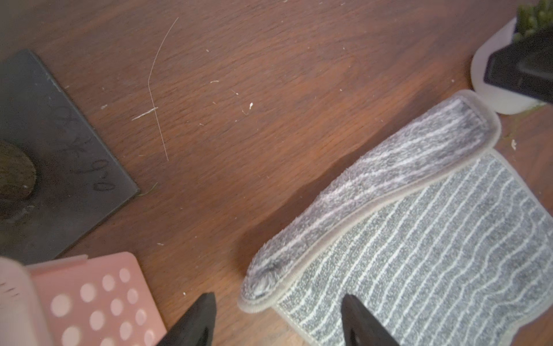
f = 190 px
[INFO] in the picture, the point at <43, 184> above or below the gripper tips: Above.
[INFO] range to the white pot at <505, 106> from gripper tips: 27.8cm.
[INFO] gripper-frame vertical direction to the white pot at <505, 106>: Up.
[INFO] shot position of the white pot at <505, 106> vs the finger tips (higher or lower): Higher.
